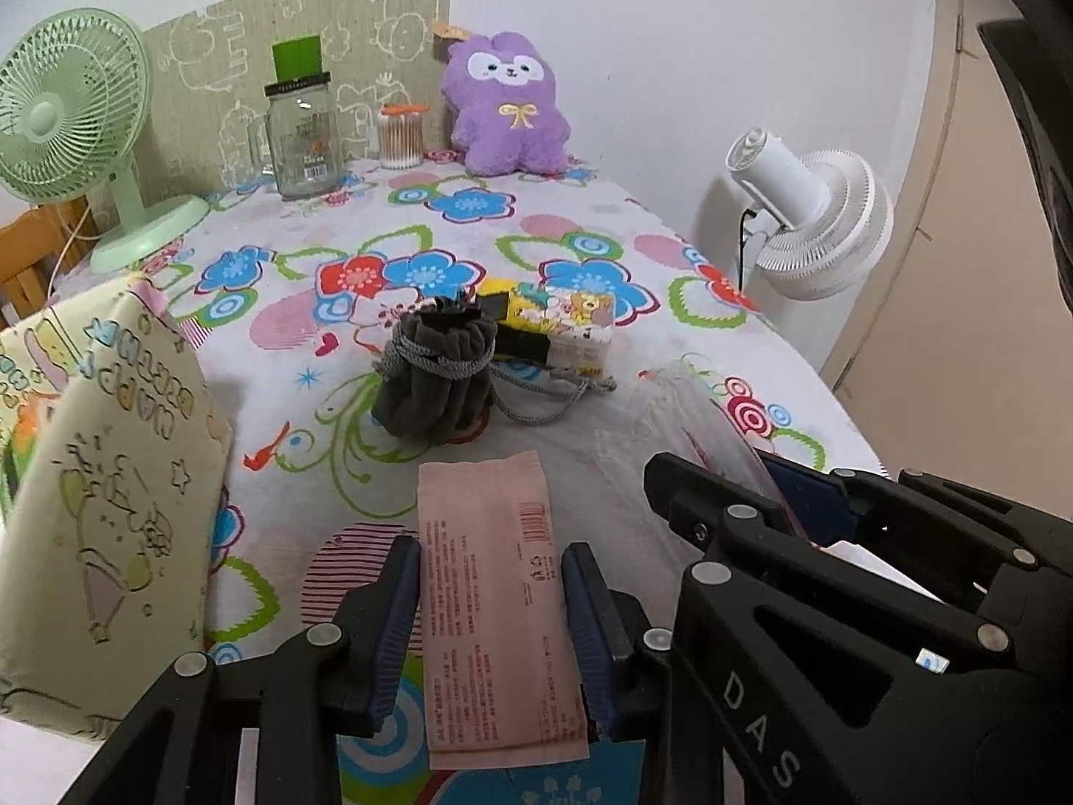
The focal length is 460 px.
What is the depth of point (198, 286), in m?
0.306
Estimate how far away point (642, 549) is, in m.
0.166
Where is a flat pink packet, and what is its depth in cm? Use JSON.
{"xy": [494, 583], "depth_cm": 11.5}
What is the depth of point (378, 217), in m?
0.370
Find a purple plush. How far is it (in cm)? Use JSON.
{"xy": [509, 110], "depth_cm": 40.6}
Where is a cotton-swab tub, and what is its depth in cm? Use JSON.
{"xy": [400, 136], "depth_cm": 44.6}
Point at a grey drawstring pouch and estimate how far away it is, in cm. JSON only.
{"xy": [435, 379], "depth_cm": 17.2}
